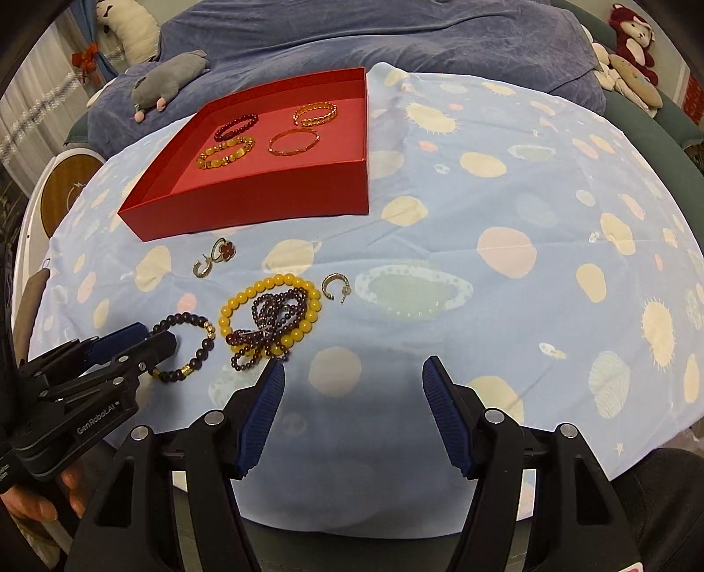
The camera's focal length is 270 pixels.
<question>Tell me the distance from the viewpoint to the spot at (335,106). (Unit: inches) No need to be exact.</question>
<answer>approximately 11 inches</answer>
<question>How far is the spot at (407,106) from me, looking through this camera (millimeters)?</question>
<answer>approximately 255 millimeters</answer>
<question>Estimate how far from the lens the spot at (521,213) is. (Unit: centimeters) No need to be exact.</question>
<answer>approximately 18 centimeters</answer>
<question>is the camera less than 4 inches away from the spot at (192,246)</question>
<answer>nope</answer>
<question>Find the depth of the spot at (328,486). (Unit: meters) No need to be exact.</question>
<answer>approximately 0.12 meters</answer>
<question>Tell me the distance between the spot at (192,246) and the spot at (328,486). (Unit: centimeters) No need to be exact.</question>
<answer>approximately 21 centimeters</answer>
